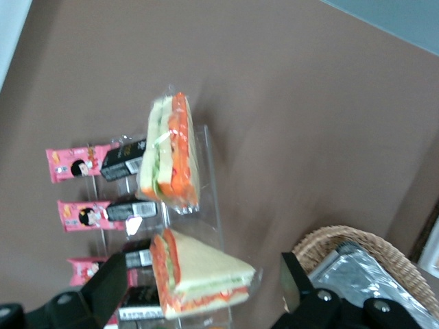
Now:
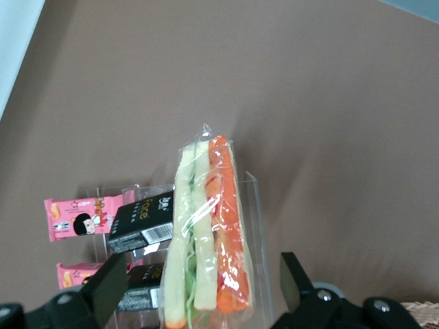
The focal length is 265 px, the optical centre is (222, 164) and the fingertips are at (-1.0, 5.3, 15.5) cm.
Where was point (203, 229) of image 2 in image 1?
[165, 145]
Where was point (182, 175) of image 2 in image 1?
[152, 117]
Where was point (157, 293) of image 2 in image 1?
[136, 206]
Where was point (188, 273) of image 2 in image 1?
[155, 166]
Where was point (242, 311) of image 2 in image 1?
[187, 188]
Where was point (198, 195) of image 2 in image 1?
[163, 128]
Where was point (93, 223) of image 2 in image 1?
[87, 167]
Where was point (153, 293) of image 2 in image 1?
[134, 206]
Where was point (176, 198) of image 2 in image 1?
[148, 131]
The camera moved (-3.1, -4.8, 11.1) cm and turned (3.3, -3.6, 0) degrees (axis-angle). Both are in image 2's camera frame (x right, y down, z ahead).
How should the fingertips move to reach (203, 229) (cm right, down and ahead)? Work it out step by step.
Match in image 1: (165, 145)
Lens distortion: small
Without the rotation = (165, 145) rotated by (-3.3, 3.6, 0) degrees = (182, 160)
Shift in y = 160 − 229 = -69 px
Pixels from centre = 160 − 164 = -4 px
Depth = (focal length × move down − pixels from centre × move ahead) ÷ shift = (265 × (-4.8) − (-4) × 11.1) ÷ (-69) = (-1272 − (-44.4)) ÷ (-69) = -1227.6 ÷ (-69) = 17.8 cm
Right of the camera = (x − centre x) × depth ÷ focal length = (203 − 222) × 17.8 ÷ 265 = -1.3 cm
Down from the camera = (y − centre y) × depth ÷ focal length = (229 − 164) × 17.8 ÷ 265 = 4.4 cm
Offset = (right, down, depth) − fingertips = (-1.3, 4.4, 17.8) − (-1.0, 5.3, 15.5) = (-0.3, -0.9, 2.3) cm
Between the fingers? no
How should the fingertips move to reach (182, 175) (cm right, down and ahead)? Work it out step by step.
Match in image 1: (152, 117)
Lens distortion: small
Without the rotation = (152, 117) rotated by (-3.3, 3.6, 0) degrees = (170, 133)
Shift in y = 133 − 175 = -42 px
Pixels from centre = 133 − 164 = -31 px
Depth = (focal length × move down − pixels from centre × move ahead) ÷ shift = (265 × (-4.8) − (-31) × 11.1) ÷ (-42) = (-1272 − (-344.1)) ÷ (-42) = -927.9 ÷ (-42) = 22.1 cm
Right of the camera = (x − centre x) × depth ÷ focal length = (182 − 222) × 22.1 ÷ 265 = -3.3 cm
Down from the camera = (y − centre y) × depth ÷ focal length = (175 − 164) × 22.1 ÷ 265 = 0.9 cm
Offset = (right, down, depth) − fingertips = (-3.3, 0.9, 22.1) − (-1.0, 5.3, 15.5) = (-2.3, -4.4, 6.6) cm
Between the fingers? no
